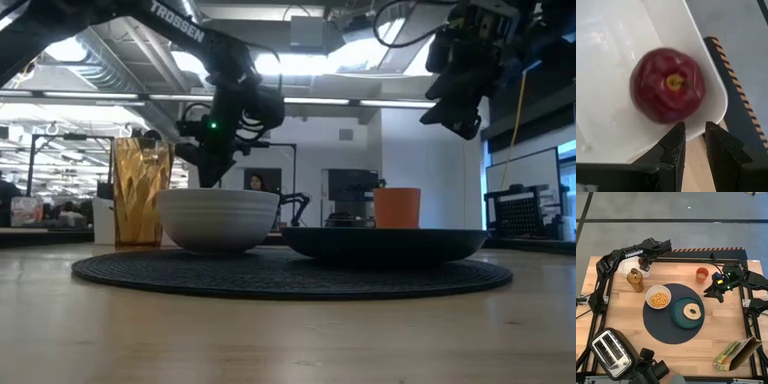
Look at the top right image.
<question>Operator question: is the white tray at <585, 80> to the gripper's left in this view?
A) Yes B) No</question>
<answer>A) Yes</answer>
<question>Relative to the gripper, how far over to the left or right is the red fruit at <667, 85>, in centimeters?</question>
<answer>left by 1.9 cm</answer>
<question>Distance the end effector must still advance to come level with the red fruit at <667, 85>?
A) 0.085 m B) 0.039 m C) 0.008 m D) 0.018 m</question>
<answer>B) 0.039 m</answer>
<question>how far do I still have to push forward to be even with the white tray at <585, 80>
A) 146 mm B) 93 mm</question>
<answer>B) 93 mm</answer>
